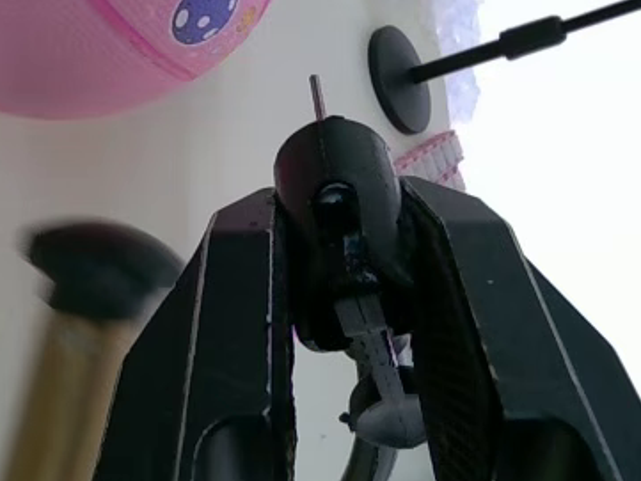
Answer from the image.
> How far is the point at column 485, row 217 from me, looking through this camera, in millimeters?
83 millimeters.
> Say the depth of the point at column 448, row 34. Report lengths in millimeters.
709 millimeters.
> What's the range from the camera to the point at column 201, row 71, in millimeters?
257 millimeters.
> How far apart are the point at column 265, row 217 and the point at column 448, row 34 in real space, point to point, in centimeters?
67.2 centimeters.
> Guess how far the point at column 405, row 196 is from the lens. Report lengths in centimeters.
9.4 centimeters.
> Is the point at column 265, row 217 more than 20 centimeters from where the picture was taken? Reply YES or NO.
NO.
